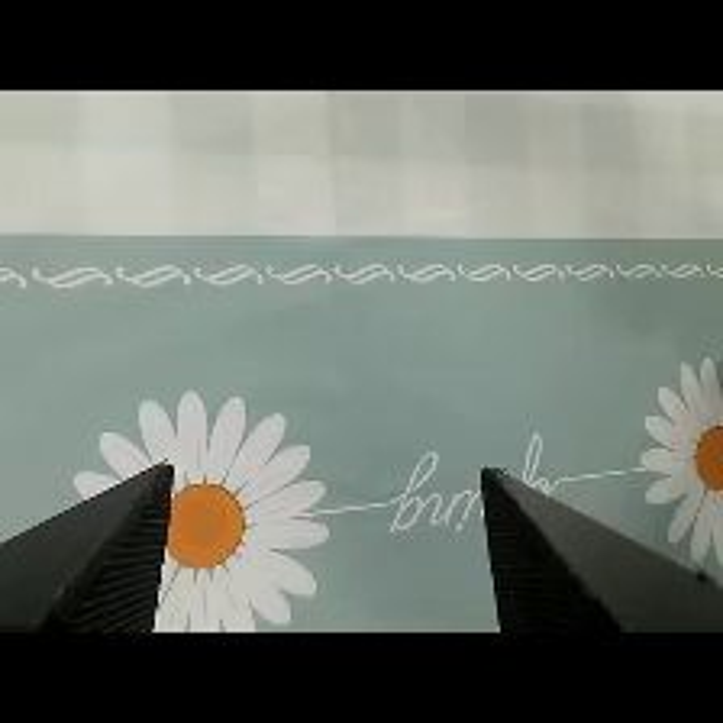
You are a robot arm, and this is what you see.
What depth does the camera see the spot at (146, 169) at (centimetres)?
35.2 centimetres.

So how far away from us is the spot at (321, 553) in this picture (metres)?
0.373 metres.

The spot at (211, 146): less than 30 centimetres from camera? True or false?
False.

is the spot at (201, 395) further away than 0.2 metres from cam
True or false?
True.

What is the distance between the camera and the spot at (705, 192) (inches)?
18.8 inches.

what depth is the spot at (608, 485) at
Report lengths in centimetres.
44.0 centimetres.

